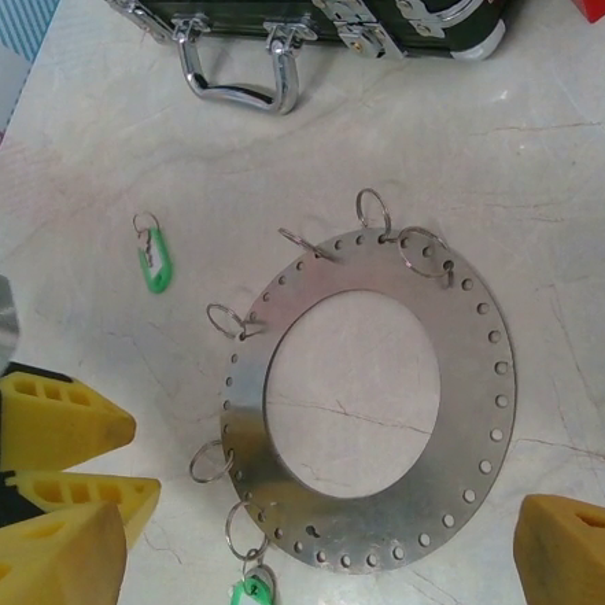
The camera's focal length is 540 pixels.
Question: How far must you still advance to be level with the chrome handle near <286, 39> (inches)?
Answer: 8.8

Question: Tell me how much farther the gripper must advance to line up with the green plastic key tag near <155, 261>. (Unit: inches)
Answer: 9.7

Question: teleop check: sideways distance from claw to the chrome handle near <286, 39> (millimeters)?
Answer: 14 to the left

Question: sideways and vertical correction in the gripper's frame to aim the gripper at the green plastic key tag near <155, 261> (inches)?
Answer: 3.8 to the left, then 1.5 down

